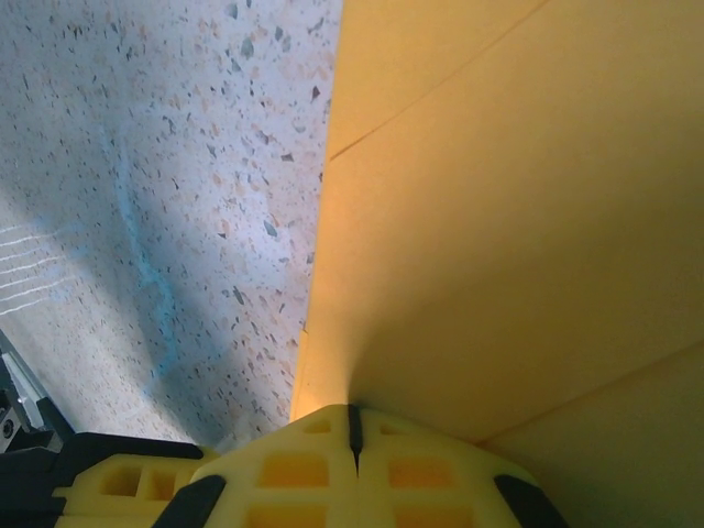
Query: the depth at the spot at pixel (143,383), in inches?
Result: Depth: 7.6 in.
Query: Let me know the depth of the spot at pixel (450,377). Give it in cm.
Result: Roughly 7.4 cm.
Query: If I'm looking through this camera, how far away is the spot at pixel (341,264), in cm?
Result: The camera is 8.1 cm from the spot at pixel (341,264).
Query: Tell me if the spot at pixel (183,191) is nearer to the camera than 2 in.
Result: no
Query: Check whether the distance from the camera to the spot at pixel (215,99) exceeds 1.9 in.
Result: yes
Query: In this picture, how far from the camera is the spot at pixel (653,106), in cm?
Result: Around 4.3 cm.
